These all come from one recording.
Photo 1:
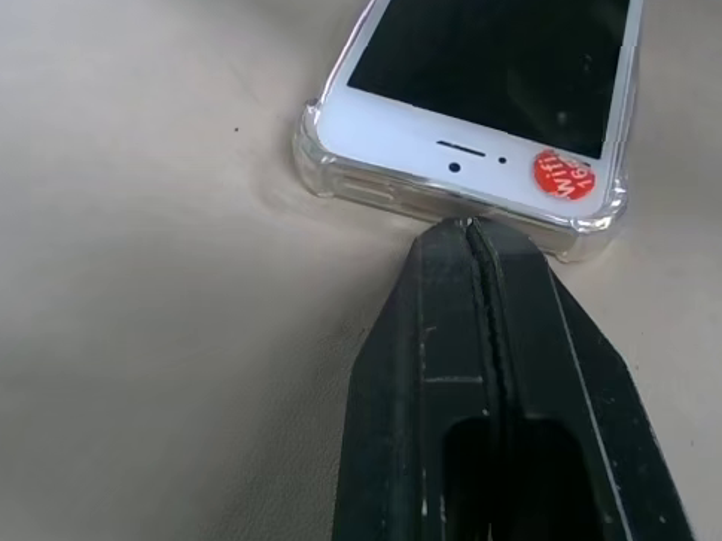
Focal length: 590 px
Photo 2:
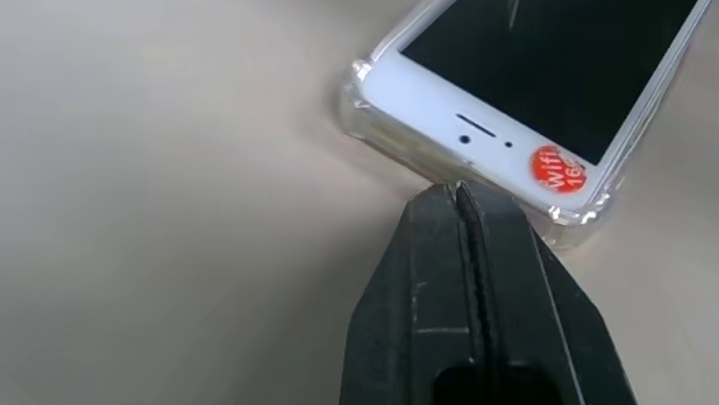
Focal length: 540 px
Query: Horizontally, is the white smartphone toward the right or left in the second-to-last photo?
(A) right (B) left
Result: (A) right
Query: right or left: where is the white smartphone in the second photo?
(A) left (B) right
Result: (B) right
